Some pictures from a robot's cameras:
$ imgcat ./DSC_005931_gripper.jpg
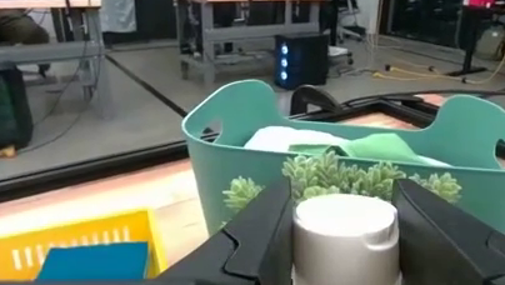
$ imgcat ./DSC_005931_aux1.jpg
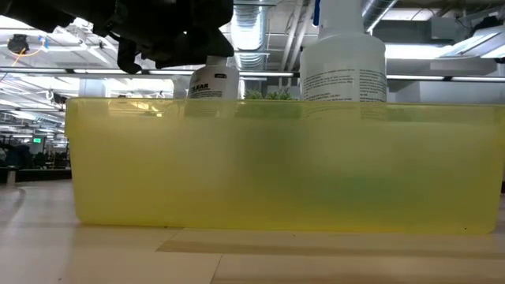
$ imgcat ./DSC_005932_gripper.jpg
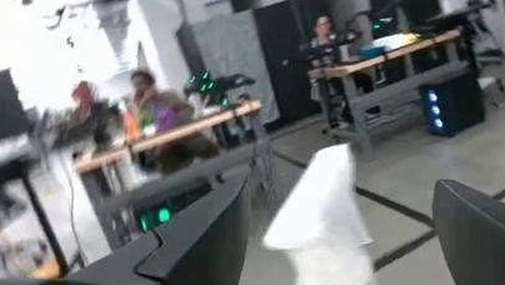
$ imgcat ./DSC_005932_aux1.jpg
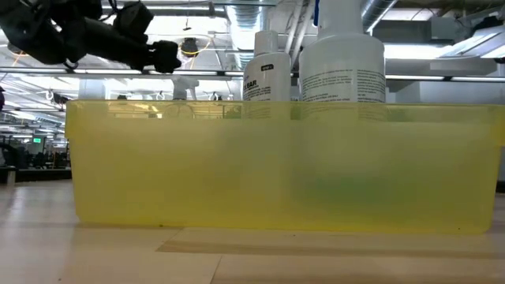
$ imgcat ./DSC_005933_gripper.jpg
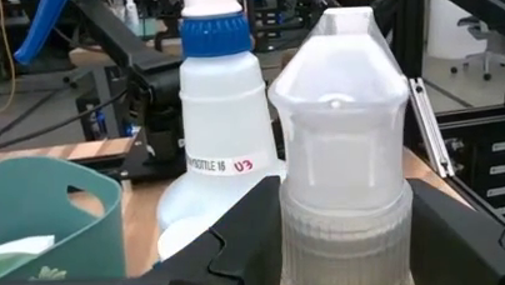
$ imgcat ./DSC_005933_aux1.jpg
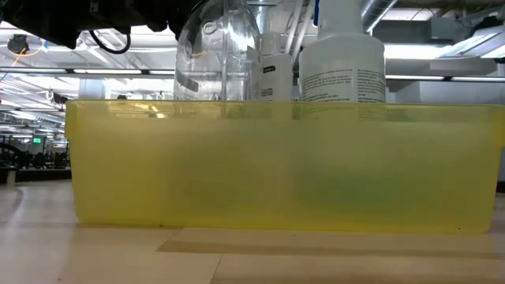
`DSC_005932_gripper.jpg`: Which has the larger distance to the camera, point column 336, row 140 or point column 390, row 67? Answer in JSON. {"value": "point column 336, row 140"}
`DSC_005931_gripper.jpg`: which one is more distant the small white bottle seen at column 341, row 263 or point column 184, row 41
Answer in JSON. {"value": "point column 184, row 41"}
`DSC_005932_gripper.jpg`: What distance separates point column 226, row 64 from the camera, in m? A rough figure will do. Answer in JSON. {"value_m": 5.0}
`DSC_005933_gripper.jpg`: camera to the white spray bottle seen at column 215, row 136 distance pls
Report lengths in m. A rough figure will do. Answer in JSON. {"value_m": 0.2}
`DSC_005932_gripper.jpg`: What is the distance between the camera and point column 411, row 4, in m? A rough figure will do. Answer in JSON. {"value_m": 3.7}
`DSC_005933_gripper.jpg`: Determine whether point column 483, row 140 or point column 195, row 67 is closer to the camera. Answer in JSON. {"value": "point column 195, row 67"}
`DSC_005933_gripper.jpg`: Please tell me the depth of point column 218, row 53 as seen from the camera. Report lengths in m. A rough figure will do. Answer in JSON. {"value_m": 0.2}
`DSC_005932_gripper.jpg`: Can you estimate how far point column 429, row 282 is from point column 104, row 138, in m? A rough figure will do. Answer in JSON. {"value_m": 2.5}
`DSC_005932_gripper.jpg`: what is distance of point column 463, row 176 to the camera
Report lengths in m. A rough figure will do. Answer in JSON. {"value_m": 2.5}
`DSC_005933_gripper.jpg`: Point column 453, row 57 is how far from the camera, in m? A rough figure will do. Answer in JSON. {"value_m": 4.0}
